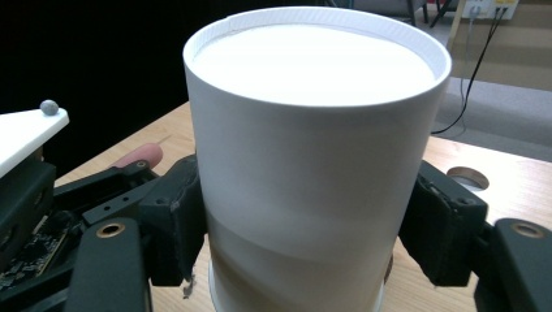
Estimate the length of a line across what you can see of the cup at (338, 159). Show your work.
Real span ≈ 5.0 cm
Opposite edges: (198, 159), (421, 159)
Span in the image = 421 - 198 = 223 px
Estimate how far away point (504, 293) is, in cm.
6.1
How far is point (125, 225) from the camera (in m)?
0.064
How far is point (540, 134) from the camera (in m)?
1.478
